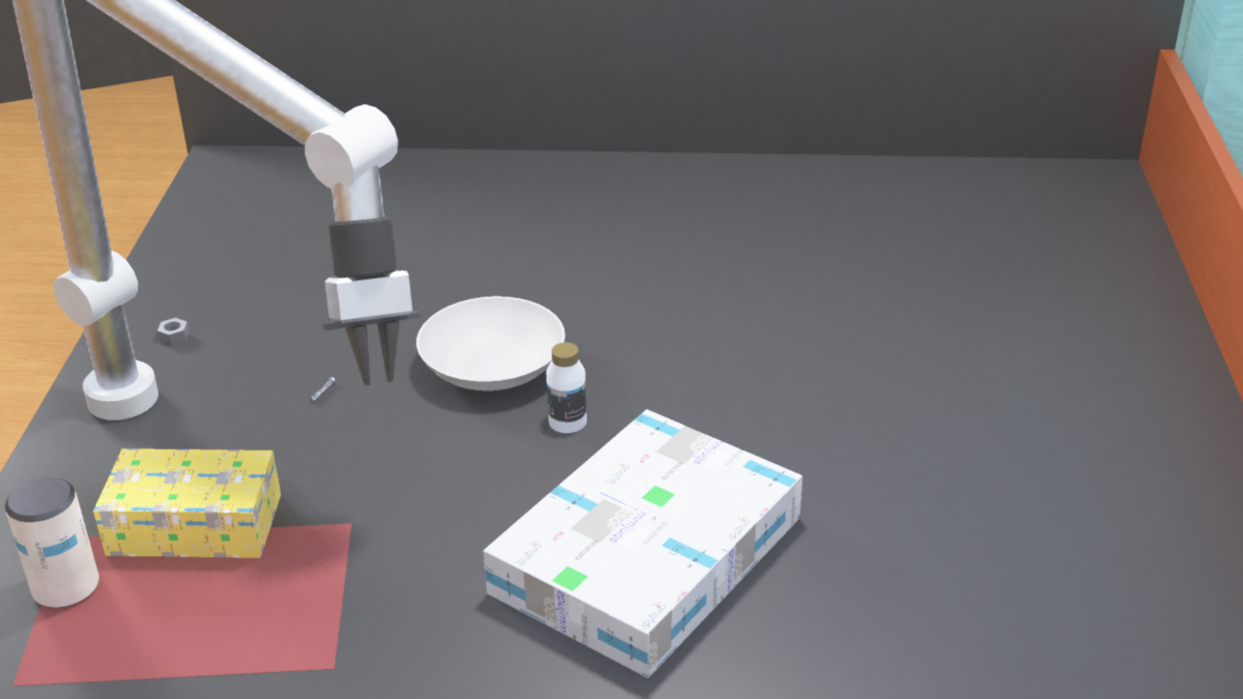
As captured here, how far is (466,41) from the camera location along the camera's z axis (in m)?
2.275

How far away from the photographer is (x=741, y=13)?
2226 millimetres

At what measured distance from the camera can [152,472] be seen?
1.667 metres

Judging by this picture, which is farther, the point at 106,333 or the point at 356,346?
the point at 106,333

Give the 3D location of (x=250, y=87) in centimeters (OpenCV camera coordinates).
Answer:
(-35.5, -25.0, 152.4)

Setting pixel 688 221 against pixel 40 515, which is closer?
pixel 40 515

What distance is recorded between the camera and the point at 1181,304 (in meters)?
2.011

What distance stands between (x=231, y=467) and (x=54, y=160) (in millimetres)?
368

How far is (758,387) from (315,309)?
581mm

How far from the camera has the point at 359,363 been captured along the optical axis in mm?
1569

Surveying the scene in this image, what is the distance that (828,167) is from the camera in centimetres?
231.5

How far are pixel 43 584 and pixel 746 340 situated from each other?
857mm

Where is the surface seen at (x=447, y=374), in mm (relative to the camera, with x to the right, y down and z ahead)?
(-201, 29, 1835)

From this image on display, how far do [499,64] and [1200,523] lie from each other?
1.162 metres

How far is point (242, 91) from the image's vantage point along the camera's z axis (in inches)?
60.14

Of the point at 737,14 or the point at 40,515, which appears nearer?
the point at 40,515

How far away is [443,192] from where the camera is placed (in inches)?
89.37
